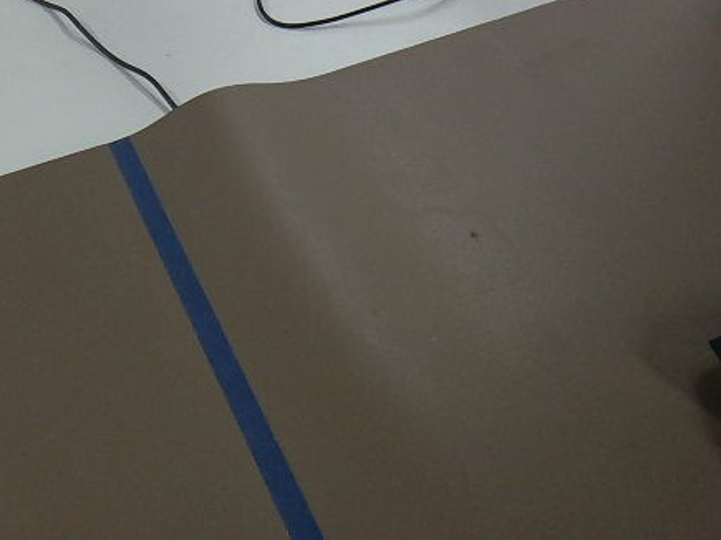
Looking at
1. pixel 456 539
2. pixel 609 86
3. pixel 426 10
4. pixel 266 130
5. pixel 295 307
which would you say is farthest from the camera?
pixel 426 10

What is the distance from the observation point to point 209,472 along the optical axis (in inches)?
10.52

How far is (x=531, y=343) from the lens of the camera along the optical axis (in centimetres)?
30.8

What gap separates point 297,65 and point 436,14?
0.398ft

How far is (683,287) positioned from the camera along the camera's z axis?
330 mm

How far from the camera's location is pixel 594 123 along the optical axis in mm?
380

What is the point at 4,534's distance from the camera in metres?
0.249

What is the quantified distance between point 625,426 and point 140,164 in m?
0.229

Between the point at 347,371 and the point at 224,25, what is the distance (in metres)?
0.363

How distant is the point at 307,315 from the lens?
307mm

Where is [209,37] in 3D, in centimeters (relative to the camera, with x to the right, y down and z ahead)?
(-11.0, -17.0, 55.9)

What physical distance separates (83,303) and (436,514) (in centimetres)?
15.8

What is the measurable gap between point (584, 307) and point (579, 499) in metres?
0.081

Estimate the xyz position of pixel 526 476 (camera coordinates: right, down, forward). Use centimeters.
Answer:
(5.8, 7.3, 27.6)

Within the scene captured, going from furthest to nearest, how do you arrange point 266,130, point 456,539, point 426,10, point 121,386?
1. point 426,10
2. point 266,130
3. point 121,386
4. point 456,539

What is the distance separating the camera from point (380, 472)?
0.272m

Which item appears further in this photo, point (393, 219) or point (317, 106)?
point (317, 106)

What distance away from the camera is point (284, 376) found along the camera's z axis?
29.0cm

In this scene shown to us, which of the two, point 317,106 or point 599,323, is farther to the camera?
point 317,106

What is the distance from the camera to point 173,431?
10.82 inches

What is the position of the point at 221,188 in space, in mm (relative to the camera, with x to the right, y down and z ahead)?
(-62, -36, 340)

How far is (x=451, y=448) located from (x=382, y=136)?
15.5cm

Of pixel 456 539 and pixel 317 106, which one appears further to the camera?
pixel 317 106
